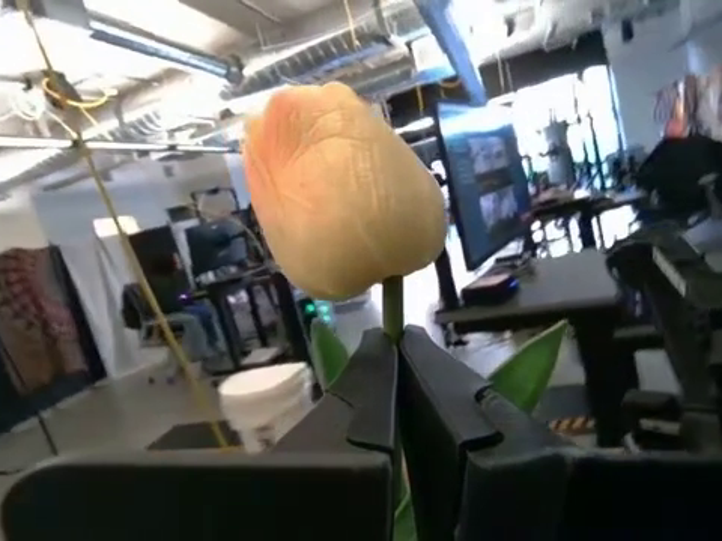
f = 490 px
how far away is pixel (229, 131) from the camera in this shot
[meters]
5.540 meters.
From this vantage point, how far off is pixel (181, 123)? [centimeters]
516.3 centimeters.
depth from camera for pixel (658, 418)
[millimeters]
442 millimeters.
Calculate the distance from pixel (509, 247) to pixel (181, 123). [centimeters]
465.1 centimeters.
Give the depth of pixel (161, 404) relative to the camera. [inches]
165.4 inches.
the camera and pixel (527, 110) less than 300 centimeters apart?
Nope.
